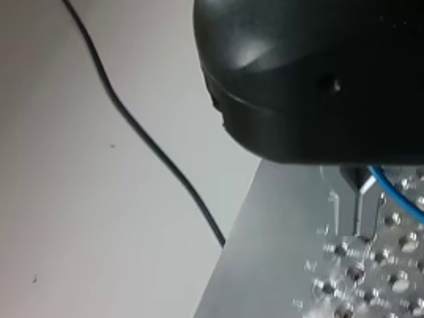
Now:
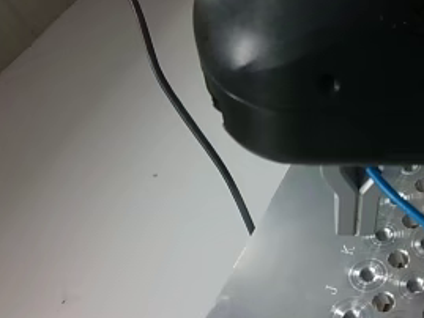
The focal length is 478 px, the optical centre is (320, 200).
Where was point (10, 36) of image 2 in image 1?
out of view
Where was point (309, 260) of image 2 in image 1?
[298, 261]
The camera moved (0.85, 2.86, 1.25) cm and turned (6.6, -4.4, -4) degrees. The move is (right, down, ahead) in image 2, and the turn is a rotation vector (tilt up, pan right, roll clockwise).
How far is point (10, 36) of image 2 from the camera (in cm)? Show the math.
Match in image 1: out of view, so can't triangulate
Depth ≈ 149.9 cm
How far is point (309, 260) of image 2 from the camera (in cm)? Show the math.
Match in image 1: (298, 261)
Lens distortion: small
Without the rotation = (298, 261) rotated by (-6.6, 4.4, 4) degrees = (328, 318)
Disparity in y = 318 - 260 = 58 px
Pixels from centre = 318 - 200 = 118 px
Depth = (focal length * move down - pixels from centre * move ahead) / disparity = (478 * 2.86 - 118 * 1.25) / 58 = (1367.08 - 147.5) / 58 = 1219.58 / 58 = 21.0 cm
